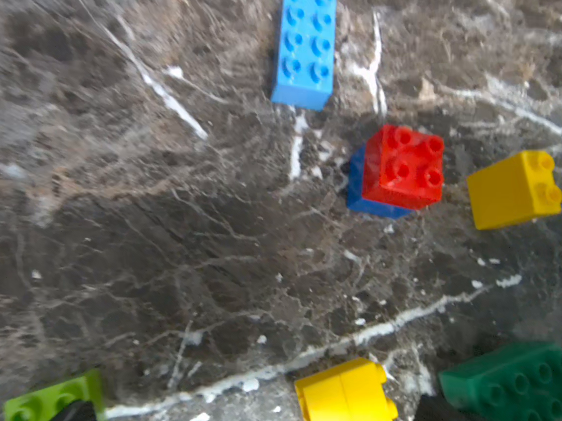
Input: Which direction, right or left in the image, do you nudge the lime brick at [28, 410] to move it nearer the long blue brick at [306, 26]?
Output: right
Input: Which side edge of the image is the yellow brick at [515, 193] not close to, left or right?
Output: left
Input: To keep the yellow brick at [515, 193] from colliding with the long blue brick at [306, 26], which sideways direction in the image should it not be moved, right or left?
Output: left
Input: Which of right or left would make the claim 'the lime brick at [28, 410] isn't on the gripper's ___' a lie, judging by the camera view?
Output: left
Input: A robot must accept the correct claim about distance to the camera. Which does it accept: the lime brick at [28, 410] is nearer or the long blue brick at [306, 26] is nearer?
Output: the lime brick is nearer
